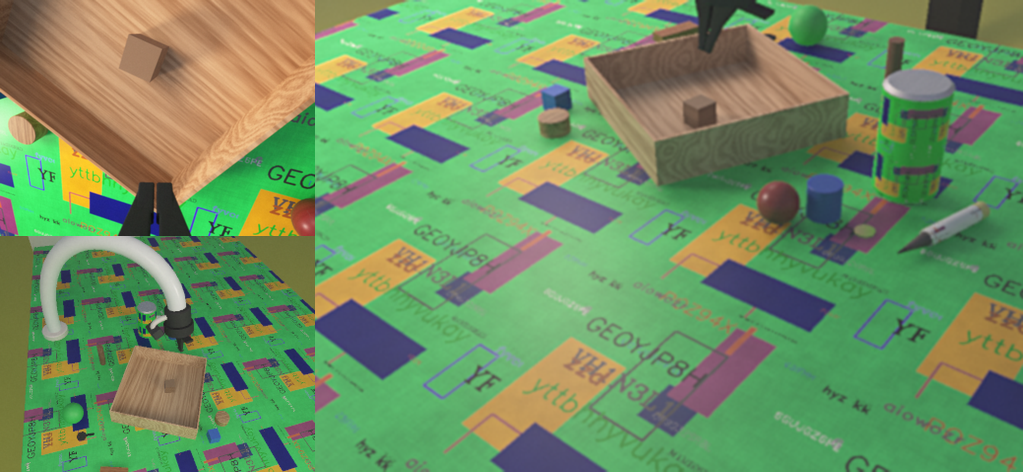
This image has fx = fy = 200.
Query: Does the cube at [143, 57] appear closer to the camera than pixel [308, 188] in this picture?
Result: Yes.
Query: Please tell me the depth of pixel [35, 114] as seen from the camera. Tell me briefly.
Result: About 18.5 centimetres.
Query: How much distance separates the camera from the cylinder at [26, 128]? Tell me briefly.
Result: I'd say 24.0 centimetres.
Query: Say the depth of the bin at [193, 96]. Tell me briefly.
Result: The depth is 19.6 centimetres.
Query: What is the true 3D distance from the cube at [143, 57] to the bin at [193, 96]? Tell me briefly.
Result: They're about 6.2 centimetres apart.
